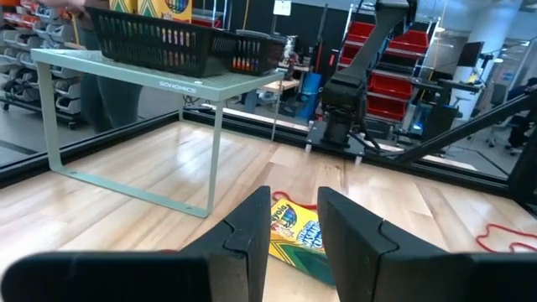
For the yellow crayon box at (295, 247) to end up at the basket at (172, 46), does it shift right or left?
left

Would the gripper's fingertips pass the yellow crayon box at (295, 247) on a forward move of 0.2m? Write 1 for yes and 0 for no.
1

which vertical way in the frame should the gripper move to stay clear of the basket at (172, 46)?
down

